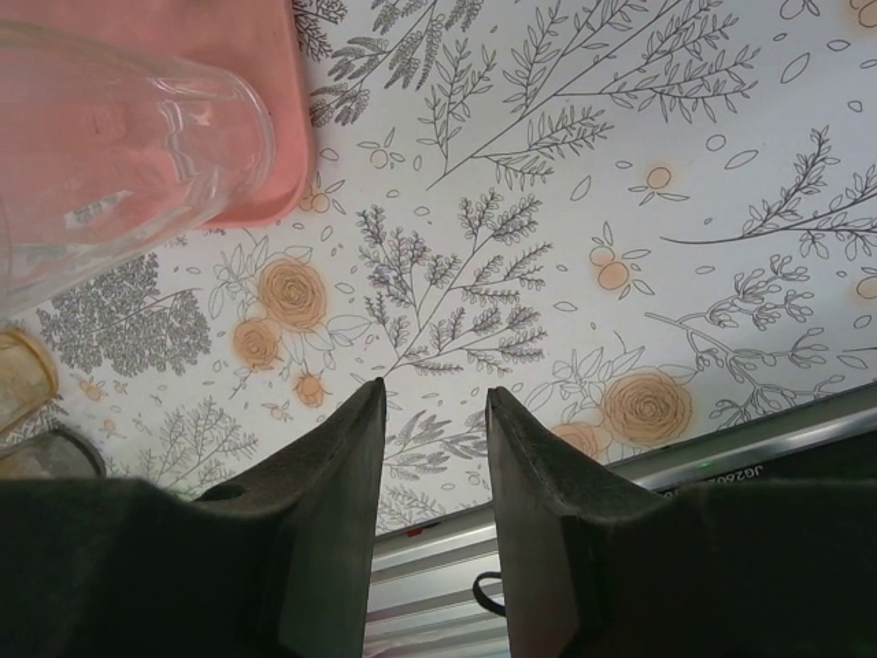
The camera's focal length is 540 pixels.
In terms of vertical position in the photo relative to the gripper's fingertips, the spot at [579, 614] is further down.
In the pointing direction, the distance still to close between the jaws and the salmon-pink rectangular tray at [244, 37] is 6.3 inches.
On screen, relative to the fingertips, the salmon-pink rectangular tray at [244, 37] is higher.
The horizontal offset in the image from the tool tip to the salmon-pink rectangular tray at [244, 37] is 3.3 inches to the left.
